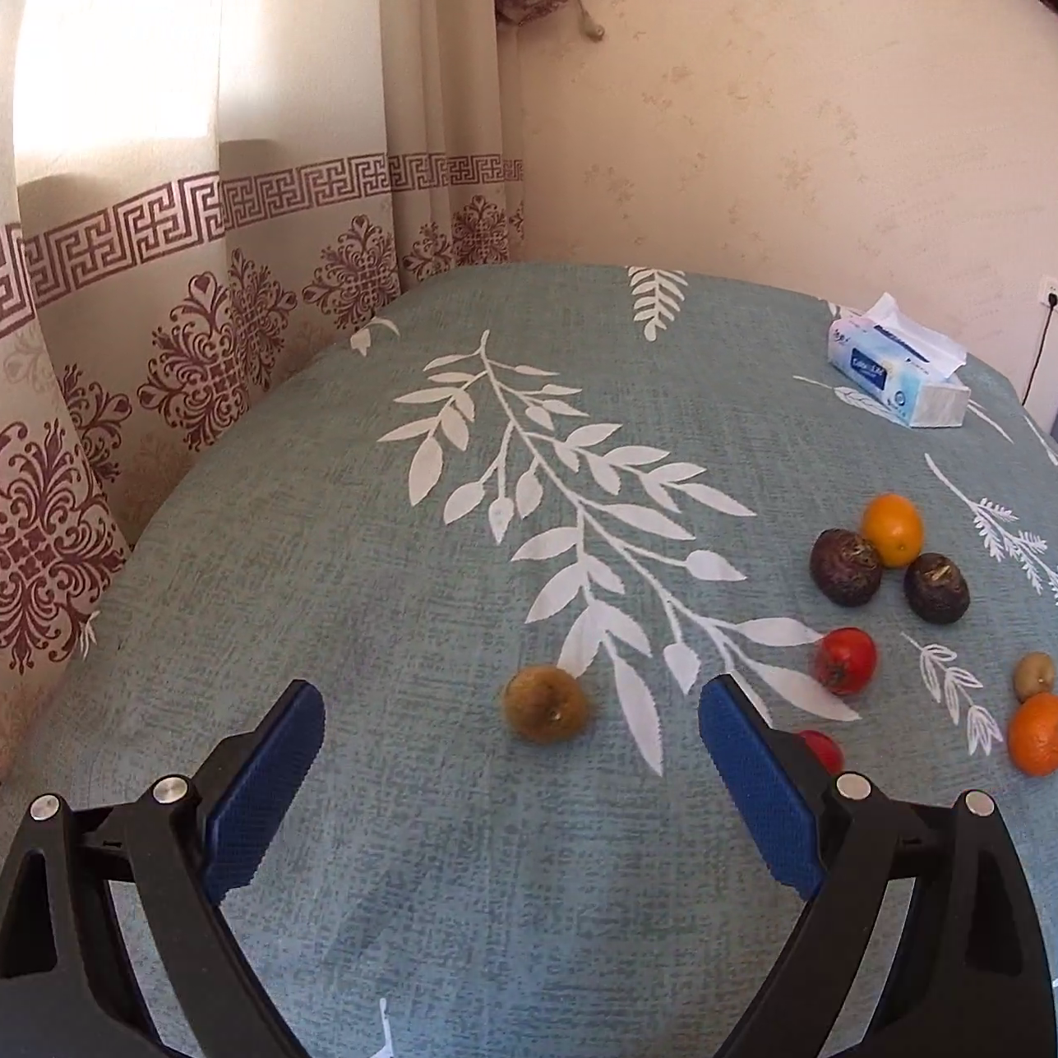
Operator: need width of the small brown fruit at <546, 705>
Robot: 2.8 centimeters wide.
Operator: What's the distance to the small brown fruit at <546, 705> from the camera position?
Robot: 15.1 centimeters, roughly.
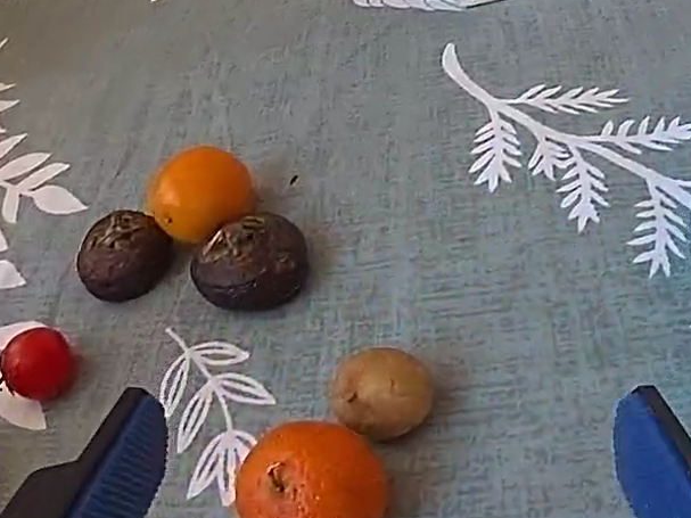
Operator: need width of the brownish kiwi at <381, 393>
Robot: 2.9 centimeters wide.
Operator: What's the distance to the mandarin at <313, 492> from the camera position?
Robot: 15.6 centimeters, roughly.
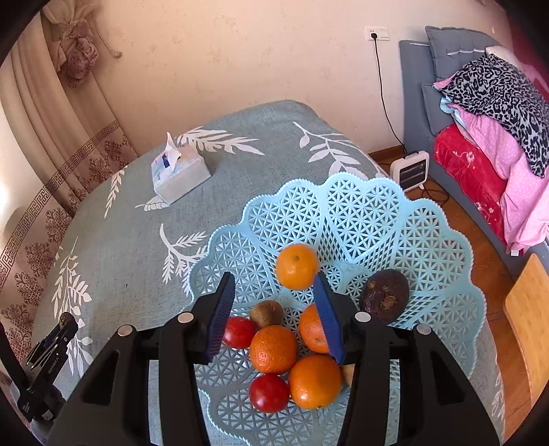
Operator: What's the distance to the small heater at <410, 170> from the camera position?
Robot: 97.7 centimeters, roughly.
